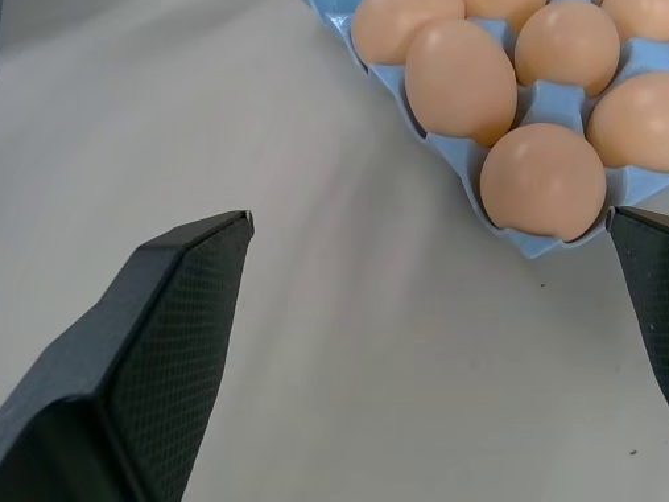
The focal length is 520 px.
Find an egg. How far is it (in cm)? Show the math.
Location: (541, 181)
Edge pixels: (483, 166), (605, 192)
Size in pixels = √((605 − 483)² + (192 − 166)²) = 125 px
True size ≈ 3.9 cm
Depth = focal length × true size / size in pixels = 520 × 3.9 / 125 = 16.2 cm
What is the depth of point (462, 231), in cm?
20.2
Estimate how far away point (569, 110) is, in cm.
18.8
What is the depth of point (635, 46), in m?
0.205
